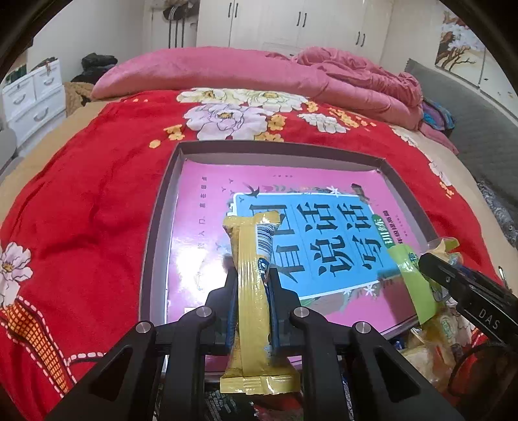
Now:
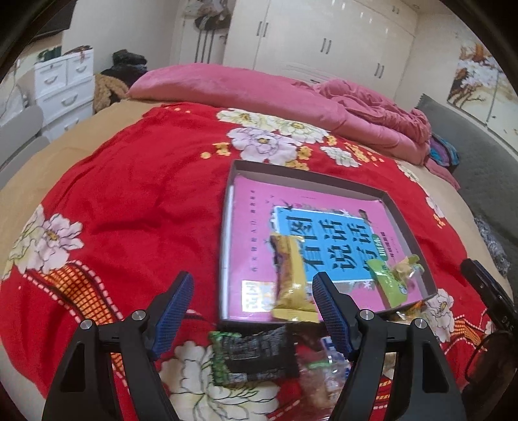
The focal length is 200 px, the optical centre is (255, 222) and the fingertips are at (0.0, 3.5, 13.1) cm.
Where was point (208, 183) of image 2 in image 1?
[150, 177]
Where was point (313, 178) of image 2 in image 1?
[288, 150]
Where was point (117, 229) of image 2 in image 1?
[61, 251]
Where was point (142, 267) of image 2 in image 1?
[74, 298]
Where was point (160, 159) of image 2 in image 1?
[105, 159]
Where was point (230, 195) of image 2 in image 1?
[168, 188]
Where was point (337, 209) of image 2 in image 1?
[322, 186]
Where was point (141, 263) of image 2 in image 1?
[74, 293]
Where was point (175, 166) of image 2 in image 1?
[117, 164]
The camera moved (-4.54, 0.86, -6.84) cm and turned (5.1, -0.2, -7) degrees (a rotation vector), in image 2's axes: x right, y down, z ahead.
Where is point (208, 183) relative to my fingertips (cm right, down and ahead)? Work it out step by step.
In image 1: (150, 177)
Lens distortion: too large to triangulate
Estimated depth ~ 27.4 cm
Right of the camera ~ -6.6 cm
Down from the camera ~ -5.5 cm
Offset = (right, down, depth) - fingertips = (-6.6, -5.5, 27.4) - (0.0, 3.5, 13.1) = (-6.6, -9.0, 14.3) cm
Between the fingers? no
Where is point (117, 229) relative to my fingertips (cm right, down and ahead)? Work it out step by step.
In image 1: (61, 251)
Lens distortion: too large to triangulate
Estimated depth ~ 20.1 cm
Right of the camera ~ -16.7 cm
Down from the camera ~ 0.9 cm
Offset = (right, down, depth) - fingertips = (-16.7, 0.9, 20.1) - (0.0, 3.5, 13.1) = (-16.7, -2.6, 7.0) cm
Between the fingers? no
